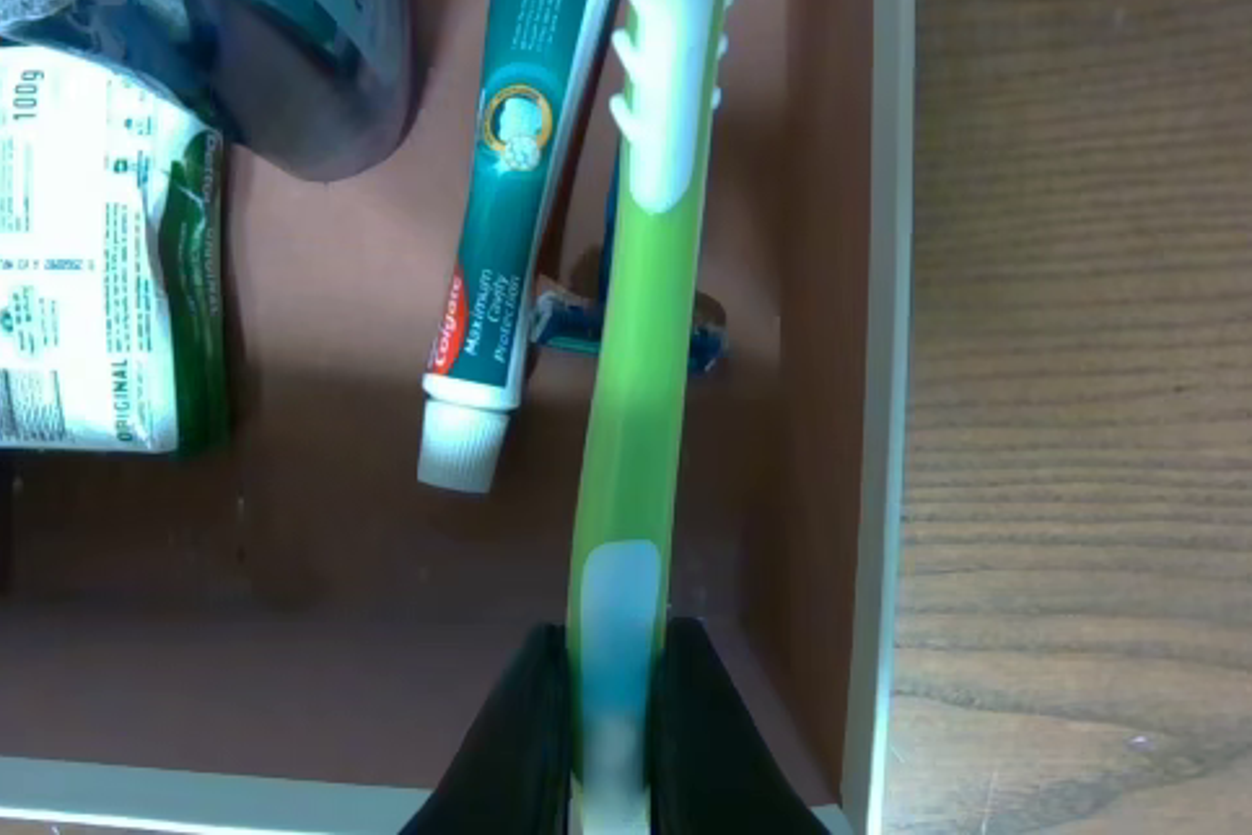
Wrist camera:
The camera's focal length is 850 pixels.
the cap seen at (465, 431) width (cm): 1.6
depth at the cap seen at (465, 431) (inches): 6.9
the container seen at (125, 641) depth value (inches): 6.9
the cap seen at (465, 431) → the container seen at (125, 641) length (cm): 8.4
